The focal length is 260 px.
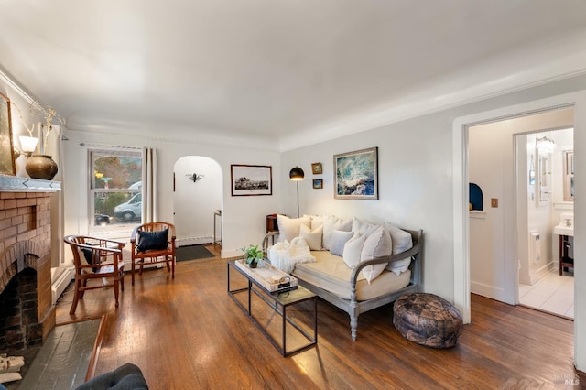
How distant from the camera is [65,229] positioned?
3889 mm

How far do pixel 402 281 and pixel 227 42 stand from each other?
112 inches

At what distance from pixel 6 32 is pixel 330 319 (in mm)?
3599

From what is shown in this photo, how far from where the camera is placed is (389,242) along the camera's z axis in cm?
274

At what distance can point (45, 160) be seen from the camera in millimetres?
2449

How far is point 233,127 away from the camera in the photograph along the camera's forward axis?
4.55 metres

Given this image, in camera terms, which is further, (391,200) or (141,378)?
(391,200)

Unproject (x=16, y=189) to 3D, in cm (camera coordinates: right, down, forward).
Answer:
(-208, -4, 193)

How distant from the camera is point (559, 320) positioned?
106 inches

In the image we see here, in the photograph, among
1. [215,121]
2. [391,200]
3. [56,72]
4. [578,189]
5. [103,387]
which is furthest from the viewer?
[215,121]

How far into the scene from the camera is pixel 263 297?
3.09 meters

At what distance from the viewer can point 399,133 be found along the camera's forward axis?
3238mm

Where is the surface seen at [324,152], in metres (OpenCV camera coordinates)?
(0.56, -0.75, 4.52)

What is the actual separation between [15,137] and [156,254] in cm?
216

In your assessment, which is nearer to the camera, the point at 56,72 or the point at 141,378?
the point at 141,378

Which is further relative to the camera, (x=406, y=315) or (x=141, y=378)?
(x=406, y=315)

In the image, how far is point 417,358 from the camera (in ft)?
6.97

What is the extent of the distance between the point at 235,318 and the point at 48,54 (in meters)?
2.92

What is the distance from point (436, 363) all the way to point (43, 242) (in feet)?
12.4

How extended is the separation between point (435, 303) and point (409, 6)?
244 cm

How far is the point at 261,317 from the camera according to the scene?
110 inches

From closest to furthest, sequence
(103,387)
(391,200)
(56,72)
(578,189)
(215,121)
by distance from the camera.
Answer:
(103,387) < (578,189) < (56,72) < (391,200) < (215,121)

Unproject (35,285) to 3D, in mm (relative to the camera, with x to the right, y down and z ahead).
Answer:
(-2335, 817, 2328)
